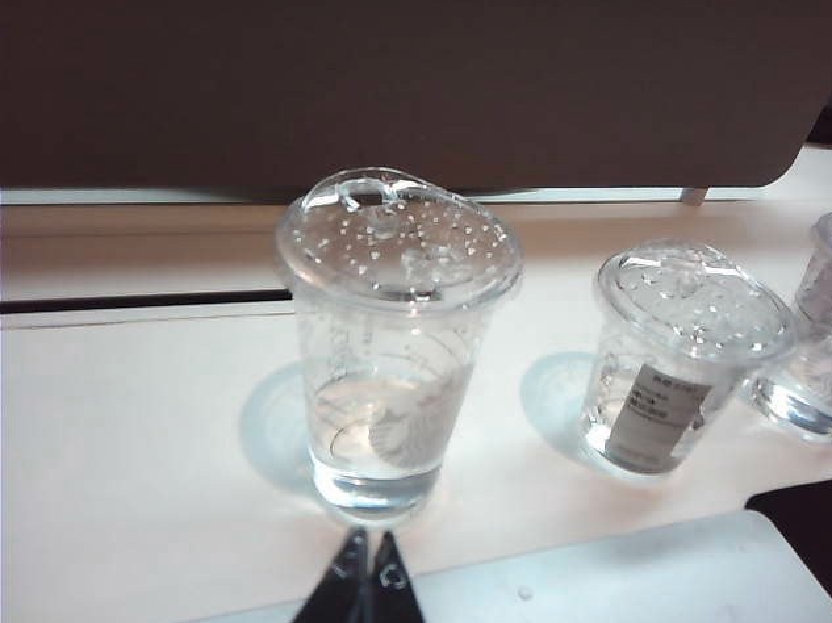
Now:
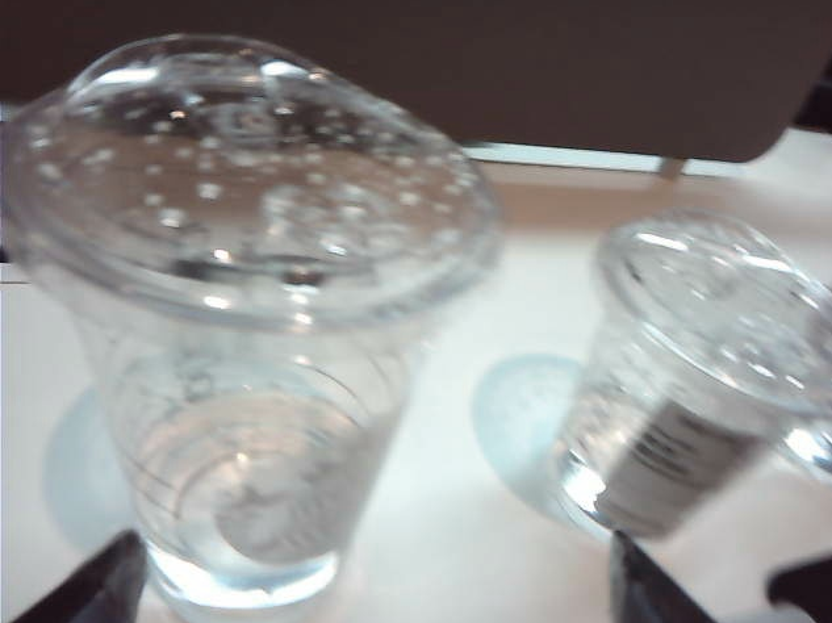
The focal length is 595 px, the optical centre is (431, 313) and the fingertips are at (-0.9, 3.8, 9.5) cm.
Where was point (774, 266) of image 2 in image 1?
[727, 273]
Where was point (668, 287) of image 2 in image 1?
[645, 293]
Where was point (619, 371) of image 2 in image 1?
[615, 352]
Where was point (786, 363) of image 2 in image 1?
[721, 336]
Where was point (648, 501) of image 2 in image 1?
[643, 440]
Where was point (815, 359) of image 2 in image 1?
[743, 333]
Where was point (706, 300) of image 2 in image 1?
[671, 299]
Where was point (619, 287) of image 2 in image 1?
[611, 297]
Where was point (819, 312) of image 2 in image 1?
[754, 301]
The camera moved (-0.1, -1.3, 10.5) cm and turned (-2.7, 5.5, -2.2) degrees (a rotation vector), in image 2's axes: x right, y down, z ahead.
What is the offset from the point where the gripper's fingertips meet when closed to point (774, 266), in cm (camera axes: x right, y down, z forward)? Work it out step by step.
Same point in image 1: (727, 273)
Lens distortion: small
Without the rotation = (727, 273) rotated by (2.7, -5.5, 2.2) degrees = (662, 257)
Shift in x = 662 - 774 = -112 px
Pixels from centre = 662 - 431 = 231 px
Depth = (focal length * move right - pixels from centre * move ahead) / shift = (595 * (-0.1) - 231 * 10.5) / (-112) = (-59.5 - 2425.5) / (-112) = -2485 / (-112) = 22.2 cm
Right of the camera = (x - centre x) * depth / focal length = (774 - 431) * 22.2 / 595 = 12.8 cm
Down from the camera = (y - centre y) * depth / focal length = (266 - 313) * 22.2 / 595 = -1.8 cm
From the fingertips = (right, down, depth) - fingertips = (12.8, -1.8, 22.2) - (-0.9, 3.8, 9.5) = (13.7, -5.6, 12.7) cm
If I closed now, would that point be between the fingertips? no
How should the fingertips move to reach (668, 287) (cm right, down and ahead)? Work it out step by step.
Same point in image 1: (645, 293)
Lens distortion: small
Without the rotation = (645, 293) rotated by (2.7, -5.5, 2.2) degrees = (584, 273)
Shift in x = 584 - 668 = -84 px
Pixels from centre = 584 - 431 = 153 px
Depth = (focal length * move right - pixels from centre * move ahead) / shift = (595 * (-0.1) - 153 * 10.5) / (-84) = (-59.5 - 1606.5) / (-84) = -1666 / (-84) = 19.8 cm
Right of the camera = (x - centre x) * depth / focal length = (668 - 431) * 19.8 / 595 = 7.9 cm
Down from the camera = (y - centre y) * depth / focal length = (287 - 313) * 19.8 / 595 = -0.9 cm
From the fingertips = (right, down, depth) - fingertips = (7.9, -0.9, 19.8) - (-0.9, 3.8, 9.5) = (8.8, -4.7, 10.3) cm
If I closed now, would that point be between the fingertips? no
